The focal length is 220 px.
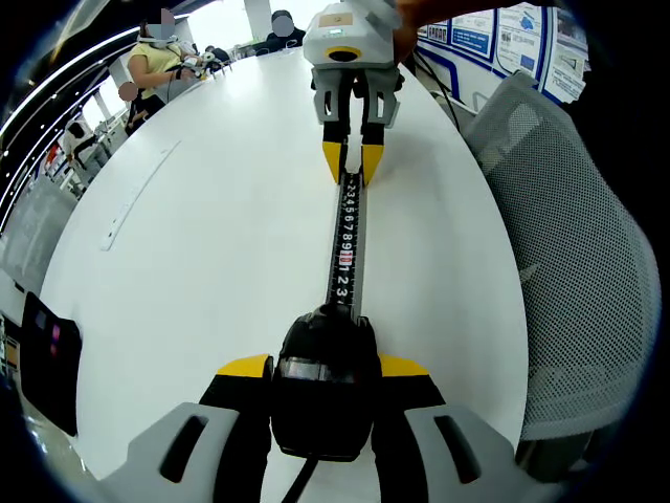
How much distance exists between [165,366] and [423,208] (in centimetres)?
31.7

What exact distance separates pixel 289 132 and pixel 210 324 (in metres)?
0.31

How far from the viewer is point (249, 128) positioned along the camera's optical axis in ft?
1.16

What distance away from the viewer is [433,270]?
18.6 centimetres

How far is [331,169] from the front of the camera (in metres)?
0.23

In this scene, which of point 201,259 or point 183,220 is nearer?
point 201,259

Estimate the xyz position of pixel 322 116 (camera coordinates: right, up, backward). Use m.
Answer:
(-0.007, 0.144, -0.200)

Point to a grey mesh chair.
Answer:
(565, 232)

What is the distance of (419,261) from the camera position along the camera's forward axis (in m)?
0.19

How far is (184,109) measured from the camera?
22.04 inches

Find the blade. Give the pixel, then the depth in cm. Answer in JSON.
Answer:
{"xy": [344, 246], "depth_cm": 19.7}

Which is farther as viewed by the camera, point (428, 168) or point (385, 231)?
point (428, 168)

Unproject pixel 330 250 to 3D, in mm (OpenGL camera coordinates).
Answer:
(1, 4, -206)

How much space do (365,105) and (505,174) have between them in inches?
8.43

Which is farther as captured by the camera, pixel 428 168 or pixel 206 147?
pixel 206 147

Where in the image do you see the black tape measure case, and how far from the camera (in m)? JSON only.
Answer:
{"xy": [326, 393], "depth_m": 0.077}

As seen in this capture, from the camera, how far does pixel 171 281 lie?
204mm

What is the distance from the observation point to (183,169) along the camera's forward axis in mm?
317

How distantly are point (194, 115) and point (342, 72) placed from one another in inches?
22.74

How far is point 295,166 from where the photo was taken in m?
0.27
